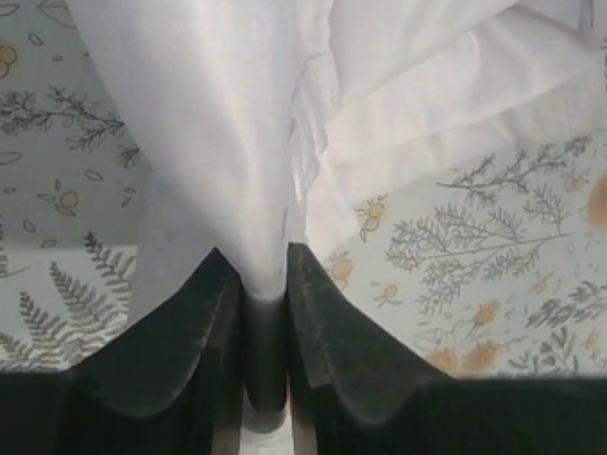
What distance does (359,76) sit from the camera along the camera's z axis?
31.2cm

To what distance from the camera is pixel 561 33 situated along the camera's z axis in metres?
0.364

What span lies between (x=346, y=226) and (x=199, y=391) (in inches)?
11.61

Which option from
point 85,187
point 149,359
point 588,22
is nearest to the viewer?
point 149,359

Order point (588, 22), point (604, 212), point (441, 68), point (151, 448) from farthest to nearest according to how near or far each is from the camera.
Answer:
point (604, 212), point (588, 22), point (441, 68), point (151, 448)

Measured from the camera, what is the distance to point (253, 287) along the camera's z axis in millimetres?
125

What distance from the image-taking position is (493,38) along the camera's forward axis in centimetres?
34.1

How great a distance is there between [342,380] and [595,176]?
43.0cm

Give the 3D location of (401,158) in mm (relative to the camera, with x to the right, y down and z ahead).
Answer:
(50, -36, 362)

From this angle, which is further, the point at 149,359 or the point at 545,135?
the point at 545,135

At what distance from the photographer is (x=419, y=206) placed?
0.394 m

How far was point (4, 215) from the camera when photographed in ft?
0.911

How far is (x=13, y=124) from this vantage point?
10.35 inches

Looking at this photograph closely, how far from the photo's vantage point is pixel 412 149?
362 mm

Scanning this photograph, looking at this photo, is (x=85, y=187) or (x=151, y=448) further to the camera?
(x=85, y=187)

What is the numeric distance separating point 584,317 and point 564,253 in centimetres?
7.6

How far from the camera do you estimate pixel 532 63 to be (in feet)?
1.179

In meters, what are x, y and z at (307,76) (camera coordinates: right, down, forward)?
(0.002, -0.065, 0.298)

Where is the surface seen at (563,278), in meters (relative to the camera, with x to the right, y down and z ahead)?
(0.179, 0.035, 0.496)

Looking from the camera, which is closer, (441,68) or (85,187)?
(85,187)

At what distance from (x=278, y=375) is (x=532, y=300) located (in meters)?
0.394

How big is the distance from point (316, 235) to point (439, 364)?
0.527 ft

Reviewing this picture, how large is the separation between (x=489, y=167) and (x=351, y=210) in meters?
0.096
